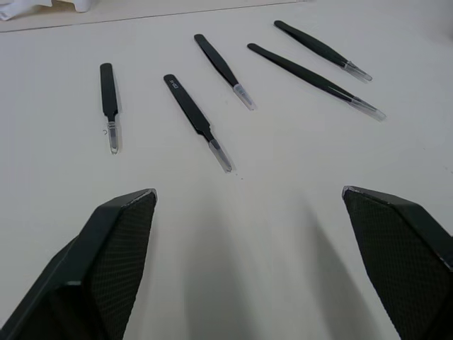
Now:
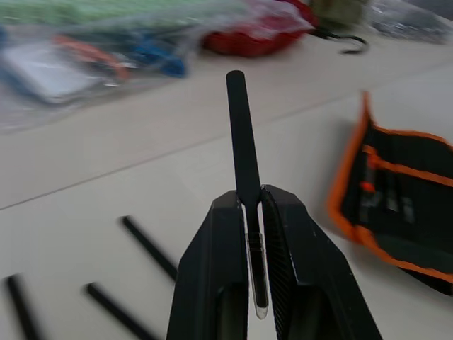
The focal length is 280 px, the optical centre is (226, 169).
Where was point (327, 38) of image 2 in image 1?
out of view
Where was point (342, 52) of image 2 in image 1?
out of view
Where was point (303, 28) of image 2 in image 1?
out of view
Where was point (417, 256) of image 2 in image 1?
out of view
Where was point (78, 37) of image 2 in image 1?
out of view
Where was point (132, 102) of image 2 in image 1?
out of view
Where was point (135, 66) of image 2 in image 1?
out of view
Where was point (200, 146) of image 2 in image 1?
out of view
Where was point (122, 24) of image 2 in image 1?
out of view
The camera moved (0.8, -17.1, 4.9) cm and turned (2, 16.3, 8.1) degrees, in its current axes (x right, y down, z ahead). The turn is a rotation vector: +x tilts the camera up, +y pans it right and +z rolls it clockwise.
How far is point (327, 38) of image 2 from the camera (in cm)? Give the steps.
Match in image 1: out of view, so can't triangulate
Depth: about 52.9 cm
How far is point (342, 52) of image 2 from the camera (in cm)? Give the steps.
Match in image 1: out of view, so can't triangulate
Depth: about 49.1 cm
